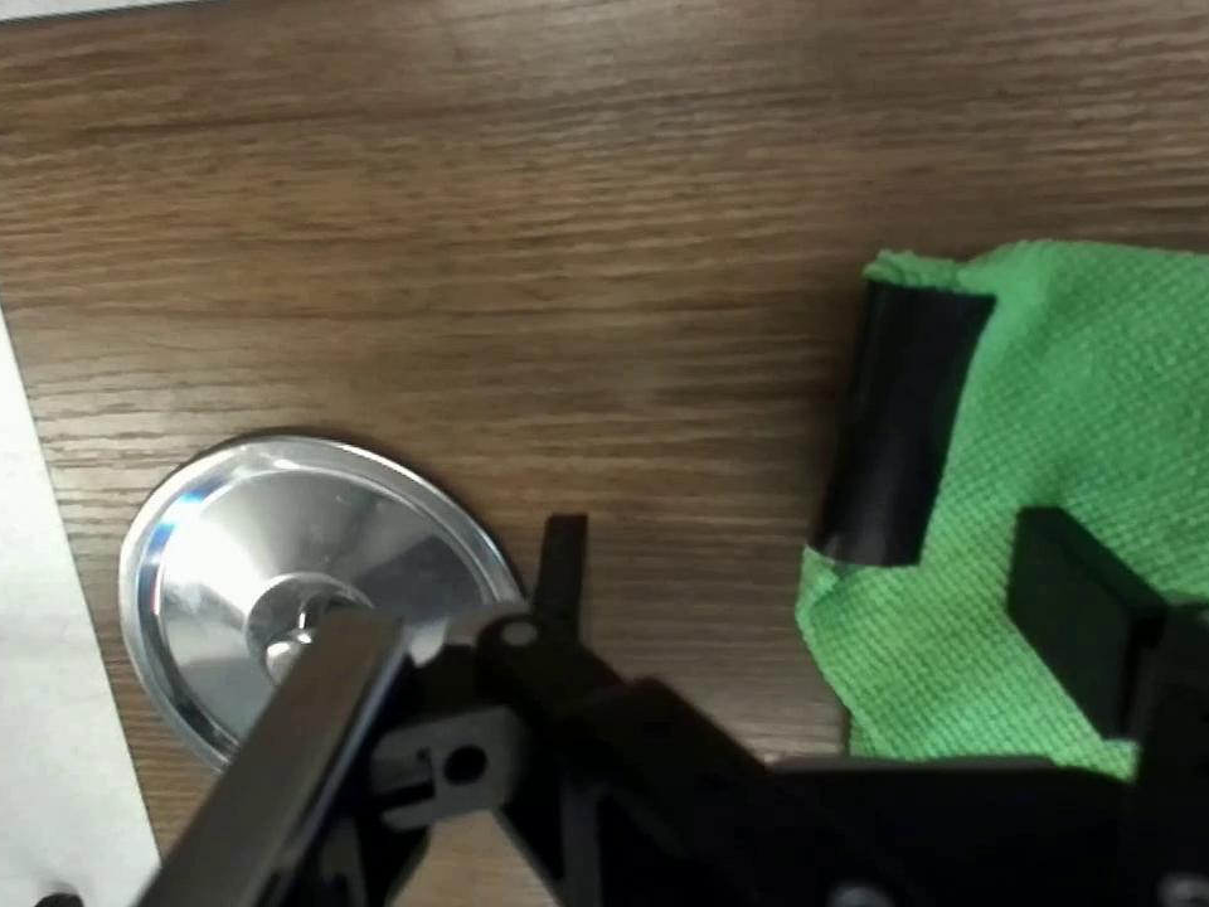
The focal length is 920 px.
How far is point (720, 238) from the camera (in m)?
0.18
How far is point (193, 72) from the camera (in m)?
0.19
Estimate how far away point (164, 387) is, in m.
0.21
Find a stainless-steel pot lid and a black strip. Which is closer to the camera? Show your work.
Stainless-steel pot lid: pixel (295, 542), depth ≈ 21.5 cm
Black strip: pixel (901, 423), depth ≈ 16.9 cm
Comparison: 16.9 < 21.5
Answer: black strip
